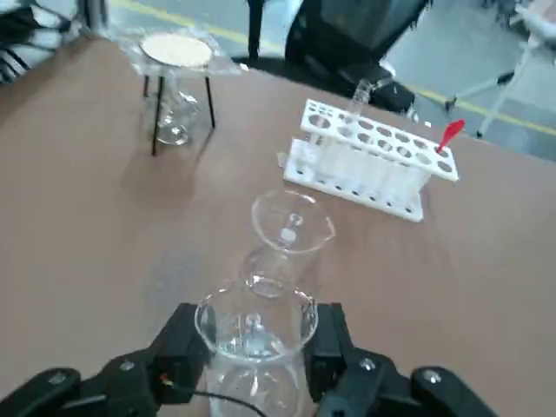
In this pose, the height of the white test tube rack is 10 cm.
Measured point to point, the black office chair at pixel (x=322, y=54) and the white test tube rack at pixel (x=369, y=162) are 107 cm apart.
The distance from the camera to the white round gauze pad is 41 cm.
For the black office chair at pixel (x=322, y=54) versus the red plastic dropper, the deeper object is the black office chair.
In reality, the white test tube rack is 12 cm wide.
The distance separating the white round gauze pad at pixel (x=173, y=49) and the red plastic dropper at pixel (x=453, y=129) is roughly 38 cm.
